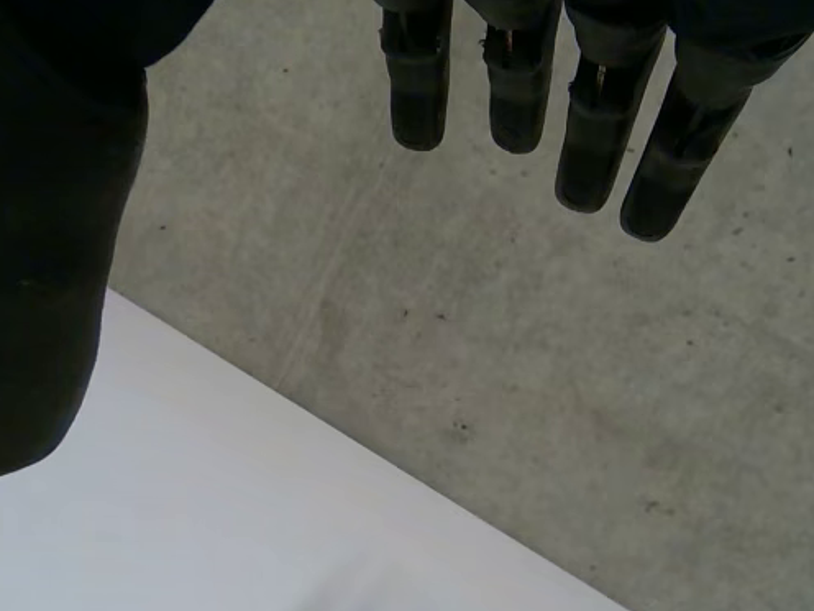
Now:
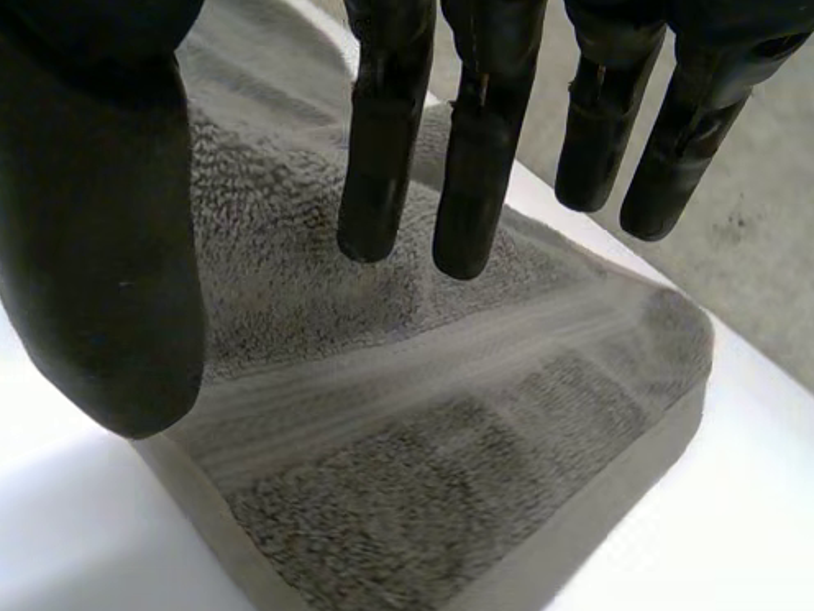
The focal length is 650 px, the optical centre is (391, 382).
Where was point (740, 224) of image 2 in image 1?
[463, 427]
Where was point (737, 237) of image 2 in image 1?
[464, 438]
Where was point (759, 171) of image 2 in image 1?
[467, 383]
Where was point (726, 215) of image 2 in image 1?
[451, 420]
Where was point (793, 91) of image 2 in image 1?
[477, 319]
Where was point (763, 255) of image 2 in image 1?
[487, 450]
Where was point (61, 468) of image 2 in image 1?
out of view
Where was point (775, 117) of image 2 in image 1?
[469, 340]
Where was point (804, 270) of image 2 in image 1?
[520, 460]
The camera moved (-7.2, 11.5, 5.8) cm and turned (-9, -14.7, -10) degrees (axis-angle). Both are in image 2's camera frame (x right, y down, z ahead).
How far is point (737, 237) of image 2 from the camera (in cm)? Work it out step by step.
Same point in image 1: (464, 438)
Lens distortion: small
With the camera's turn undone = (464, 438) rotated by (9, 14.7, 10) degrees = (638, 364)
Parallax in y = 364 - 237 = 127 px
Pixels from centre = 364 - 382 = -18 px
Depth = (focal length * move down - pixels from centre * move ahead) / parallax = (650 * 11.5 - (-18) * 5.8) / 127 = (7475 - (-104.4)) / 127 = 7579.4 / 127 = 59.7 cm
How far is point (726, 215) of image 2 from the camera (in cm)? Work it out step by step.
Same point in image 1: (451, 420)
Lens distortion: small
With the camera's turn undone = (451, 420) rotated by (9, 14.7, 10) degrees = (628, 343)
Parallax in y = 343 - 215 = 128 px
Pixels from centre = 343 - 382 = -39 px
Depth = (focal length * move down - pixels from centre * move ahead) / parallax = (650 * 11.5 - (-39) * 5.8) / 128 = (7475 - (-226.2)) / 128 = 7701.2 / 128 = 60.2 cm
